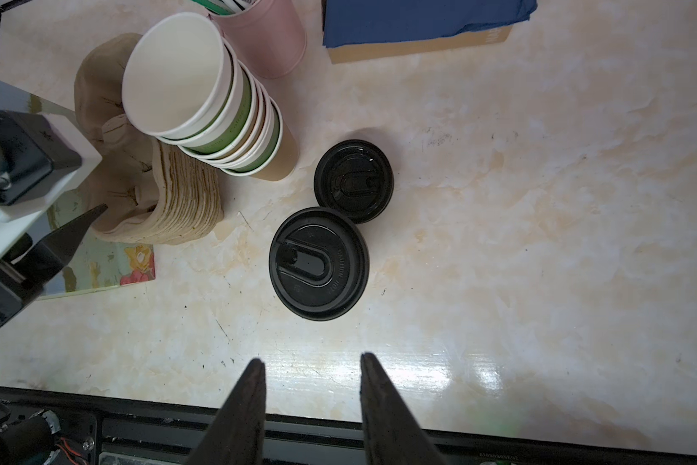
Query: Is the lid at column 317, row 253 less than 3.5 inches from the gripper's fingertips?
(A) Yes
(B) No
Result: B
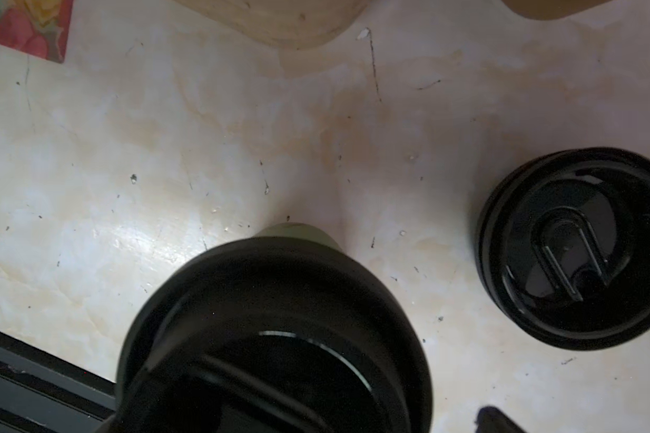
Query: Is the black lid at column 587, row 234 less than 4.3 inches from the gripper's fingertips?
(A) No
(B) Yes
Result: A
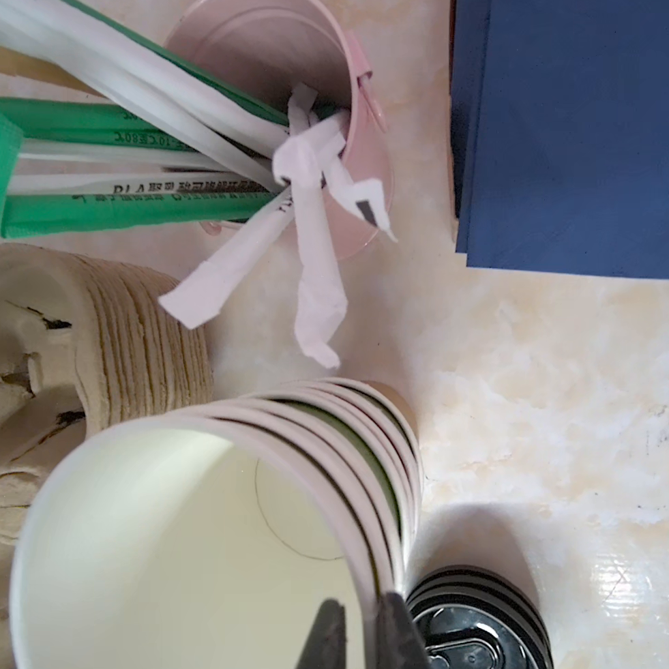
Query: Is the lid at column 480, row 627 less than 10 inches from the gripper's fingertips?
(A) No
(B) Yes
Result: B
